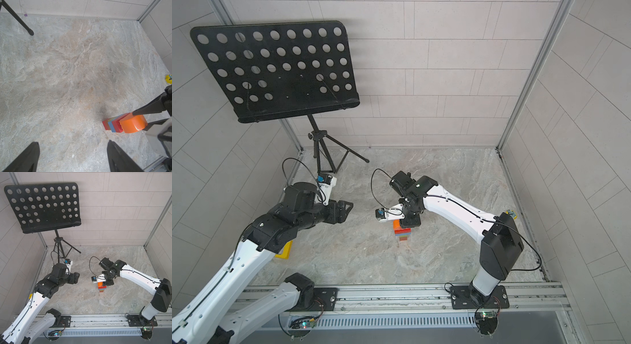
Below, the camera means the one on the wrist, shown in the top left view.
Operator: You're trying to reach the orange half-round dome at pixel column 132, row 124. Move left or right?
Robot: right
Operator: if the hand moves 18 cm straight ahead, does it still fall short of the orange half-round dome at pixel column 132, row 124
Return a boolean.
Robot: false
